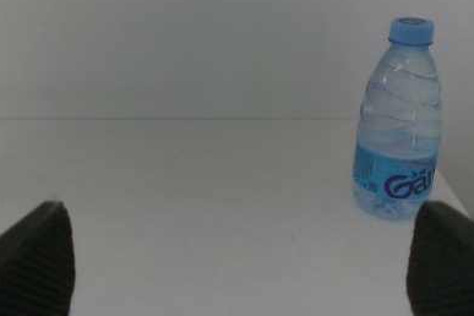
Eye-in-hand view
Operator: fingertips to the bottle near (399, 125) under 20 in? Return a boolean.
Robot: True
